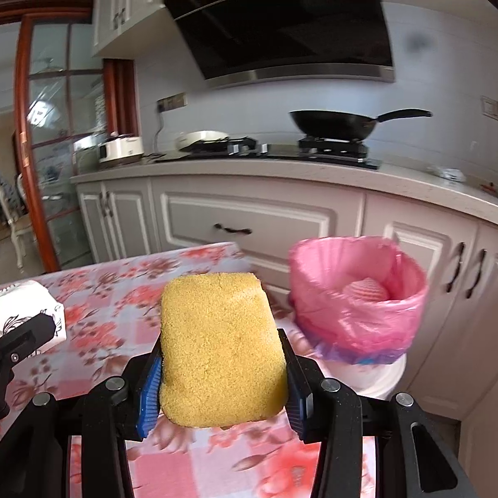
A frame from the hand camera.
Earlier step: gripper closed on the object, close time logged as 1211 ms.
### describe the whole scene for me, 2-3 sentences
A black gripper is holding a yellow sponge-like block above a pink floral cloth. To the right is a bin with a pink plastic bag in it. Behind are pale cabinets and a counter with a stove, a black wok on it and a dark range hood above.

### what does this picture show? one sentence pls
A two-fingered black gripper holds a yellow spongy block in a kitchen, with a pink-lined bin nearby and a wok on the stove behind.

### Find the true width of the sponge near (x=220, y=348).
0.047 metres

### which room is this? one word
Kitchen

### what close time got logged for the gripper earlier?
The logged gripper close time was 1211 ms.

